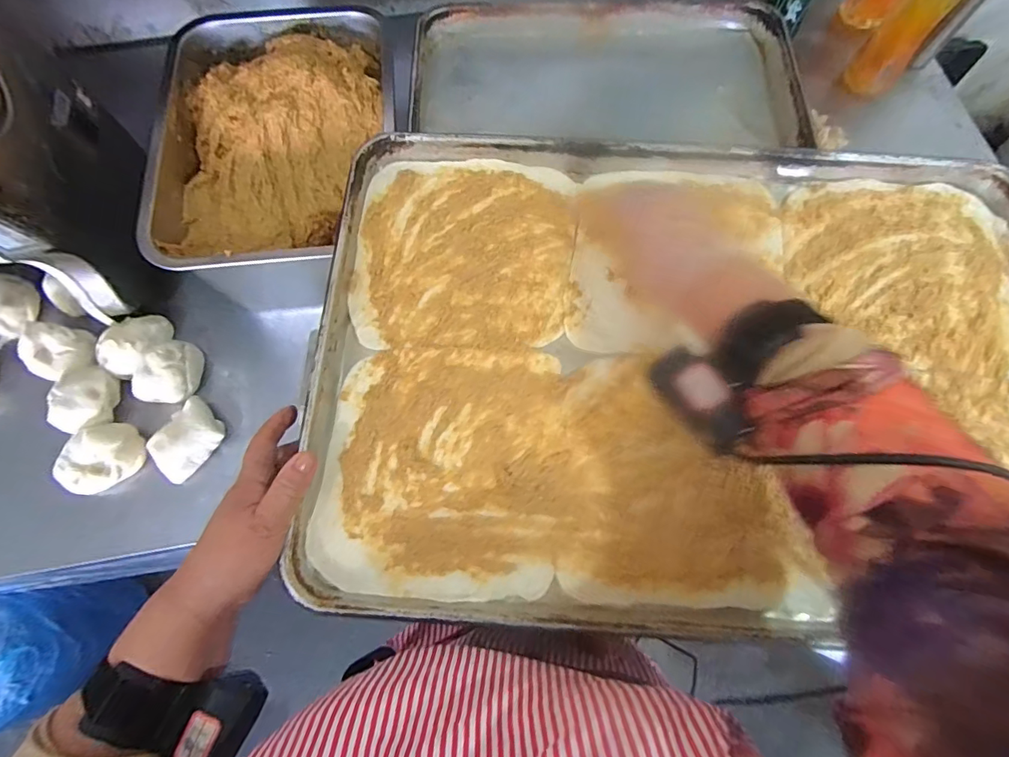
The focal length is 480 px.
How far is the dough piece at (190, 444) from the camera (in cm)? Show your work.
Endpoints: (214, 414), (159, 470)
Actual size ≈ 9.0 cm
Size in the image = √((214 - 159)² + (470 - 414)²) = 78 px
Distance from the camera = focal length · actual size / size in the image = 480 · 9.0 / 78 = 55.4 cm
